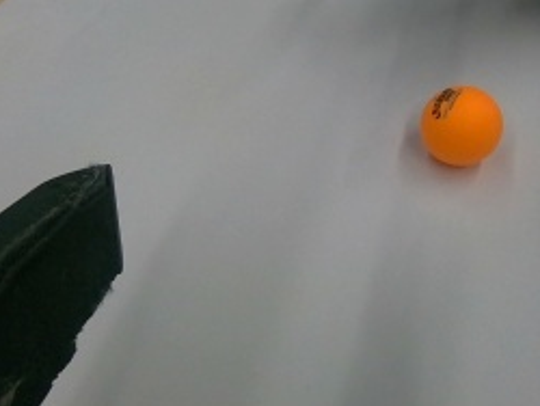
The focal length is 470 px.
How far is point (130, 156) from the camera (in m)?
0.278
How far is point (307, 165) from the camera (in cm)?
26.0
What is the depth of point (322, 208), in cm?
24.1
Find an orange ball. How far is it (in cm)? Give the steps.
Location: (461, 117)
Endpoints: (420, 126), (502, 126)
Apparent size = 502 - 420 = 82 px
Physical size ≈ 3.9 cm
Distance = focal length × physical size / apparent size = 470 × 3.9 / 82 = 22.4 cm
